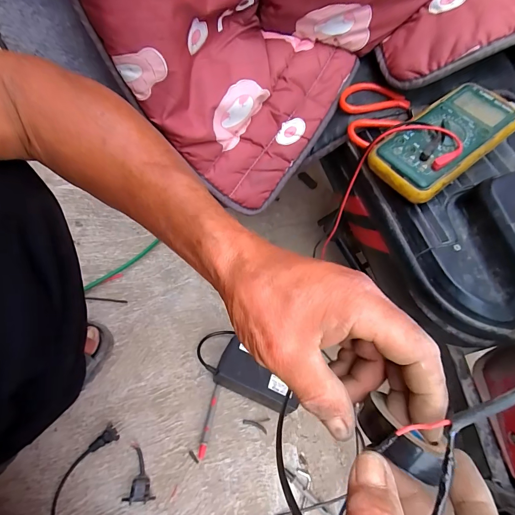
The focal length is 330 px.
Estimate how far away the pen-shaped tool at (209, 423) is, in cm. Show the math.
Edge pixels: (217, 384), (199, 461)
Physical size across the view ≈ 13.4 cm
Size in the image = √((217 − 199)² + (461 − 384)²) = 79 px
Distance = focal length × physical size ÷ size in the image = 330 × 13.4 ÷ 79 = 56.0 cm
